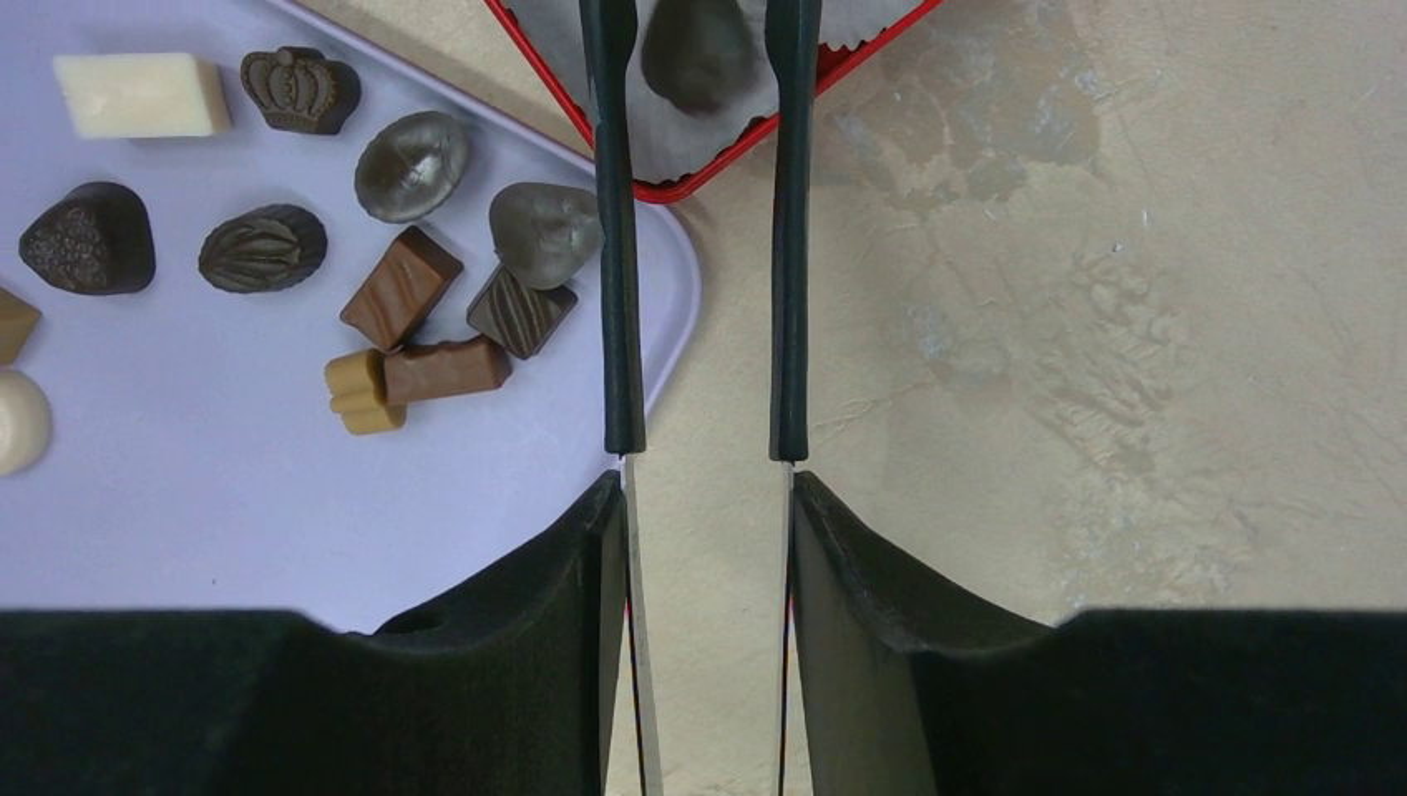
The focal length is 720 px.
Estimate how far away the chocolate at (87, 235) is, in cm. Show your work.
Actual span ~ 3.2 cm
Edge pixels: (87, 184), (87, 294)
Apparent span = 294 - 184 = 110 px
Depth = focal length * actual span / apparent span = 720 * 3.2 / 110 = 20.9 cm
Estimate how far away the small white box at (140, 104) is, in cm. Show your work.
Actual span ~ 2.1 cm
Edge pixels: (140, 55), (141, 136)
Apparent span = sqrt((141 - 140)**2 + (136 - 55)**2) = 81 px
Depth = focal length * actual span / apparent span = 720 * 2.1 / 81 = 18.7 cm
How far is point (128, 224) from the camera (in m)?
0.21
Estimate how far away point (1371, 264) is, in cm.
26.0
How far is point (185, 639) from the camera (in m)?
0.03
